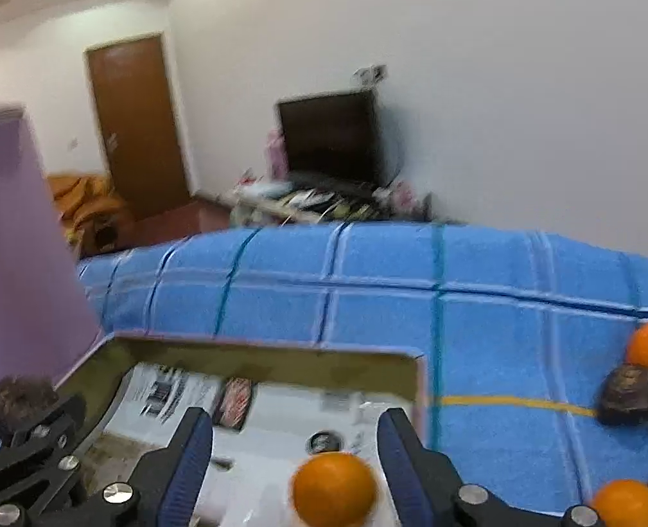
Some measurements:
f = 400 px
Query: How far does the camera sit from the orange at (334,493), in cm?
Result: 13.8 centimeters
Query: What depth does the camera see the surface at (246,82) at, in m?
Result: 2.621 meters
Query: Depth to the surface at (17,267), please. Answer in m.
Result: 0.223 meters
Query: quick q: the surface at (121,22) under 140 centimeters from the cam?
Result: No
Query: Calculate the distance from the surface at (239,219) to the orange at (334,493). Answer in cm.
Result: 249.3 centimeters
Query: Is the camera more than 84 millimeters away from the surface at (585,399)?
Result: Yes
